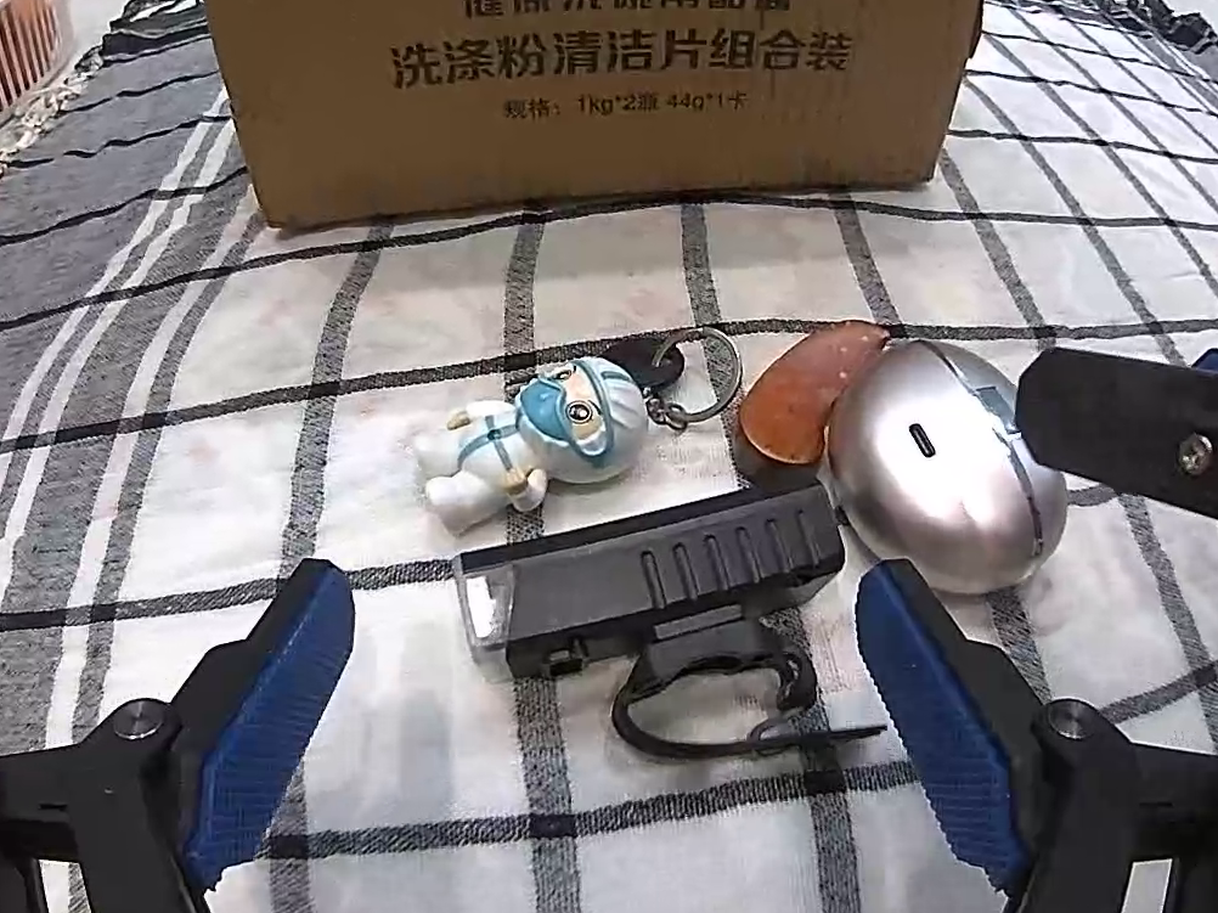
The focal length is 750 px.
Q1. quick one: does the small white-and-blue figure keychain move right or left to get to the brown leather tag?
A1. right

Q2. Fingers open to 4 cm. Is the small white-and-blue figure keychain too wide for them? Answer yes or no.
A2. no

Q3. If the brown leather tag were slid to the black clip-on light, which way would it move in the image, down or up?
A3. down

Q4. For the small white-and-blue figure keychain @ (547, 439) to reach the location of the black clip-on light @ (663, 567), what distances along the camera's left/right, up/down and forward/back are needed?
A4. 2.2 cm to the right, 2.0 cm down, 2.5 cm back

